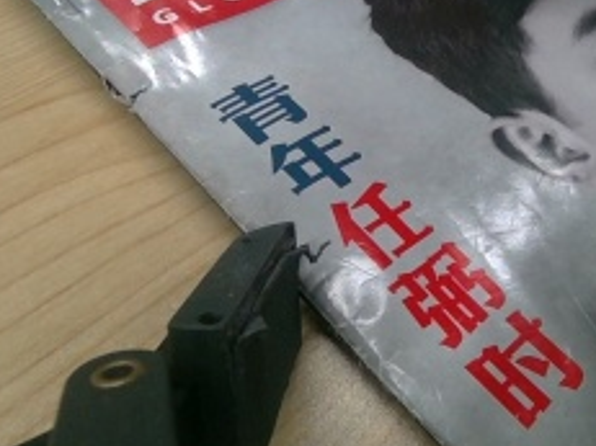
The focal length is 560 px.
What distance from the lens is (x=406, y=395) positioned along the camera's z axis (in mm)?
92

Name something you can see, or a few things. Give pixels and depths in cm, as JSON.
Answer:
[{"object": "cover", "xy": [571, 91], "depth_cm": 12.4}]

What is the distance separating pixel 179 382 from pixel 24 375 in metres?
0.06

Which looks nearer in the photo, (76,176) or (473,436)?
(473,436)

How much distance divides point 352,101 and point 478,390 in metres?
0.07

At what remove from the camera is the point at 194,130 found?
0.12m

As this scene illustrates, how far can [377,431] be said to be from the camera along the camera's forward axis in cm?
9.6

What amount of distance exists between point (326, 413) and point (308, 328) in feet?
0.05

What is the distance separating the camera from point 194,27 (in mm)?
144

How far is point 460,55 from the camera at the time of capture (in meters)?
0.13

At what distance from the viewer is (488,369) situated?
0.09 metres

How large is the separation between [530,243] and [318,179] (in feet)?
0.15

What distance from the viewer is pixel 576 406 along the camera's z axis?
8.9 cm

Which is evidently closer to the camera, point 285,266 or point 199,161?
point 285,266

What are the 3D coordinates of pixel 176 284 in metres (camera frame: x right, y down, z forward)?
(-0.023, 0.012, 0.116)

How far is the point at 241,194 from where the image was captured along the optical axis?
0.375ft

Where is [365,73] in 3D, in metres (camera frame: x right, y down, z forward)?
(0.016, -0.036, 0.133)

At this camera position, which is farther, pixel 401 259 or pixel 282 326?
pixel 401 259
